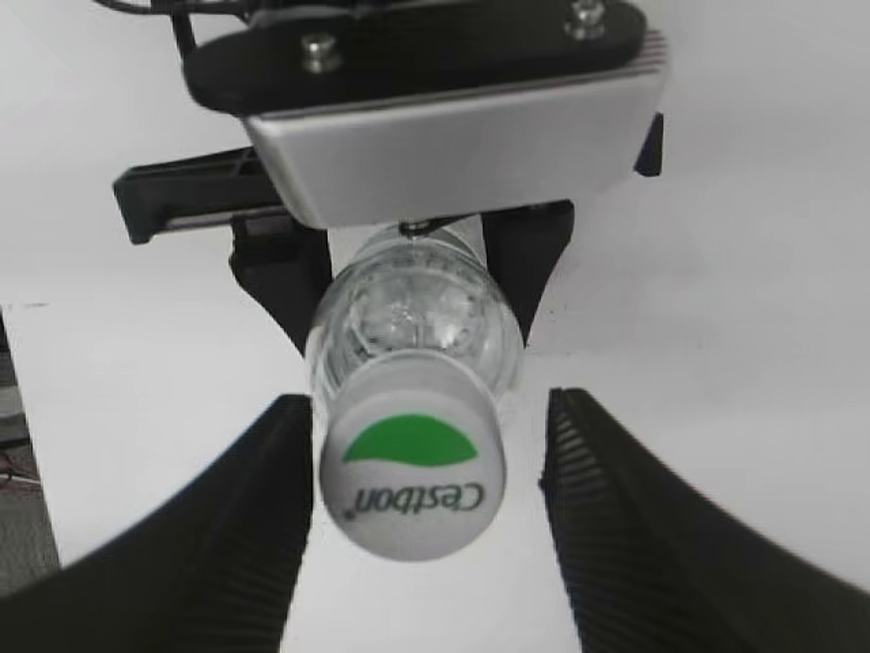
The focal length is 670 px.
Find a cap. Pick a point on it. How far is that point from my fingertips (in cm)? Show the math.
Where the fingertips would meet: pixel (432, 441), depth ≈ 12.1 cm
Cap: pixel (409, 470), depth ≈ 10.8 cm
Ahead = object depth - fingertip depth = 10.8 - 12.1 = -1.3 cm
Right of the fingertips ≈ -0.3 cm
Down from the fingertips ≈ 0.2 cm
Distance = √(ahead² + right² + down²) = √((-1.3)² + (-0.3)² + 0.2²) = 1.3 cm
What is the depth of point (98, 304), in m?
0.28
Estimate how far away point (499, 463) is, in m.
0.11
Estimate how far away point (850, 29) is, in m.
0.25
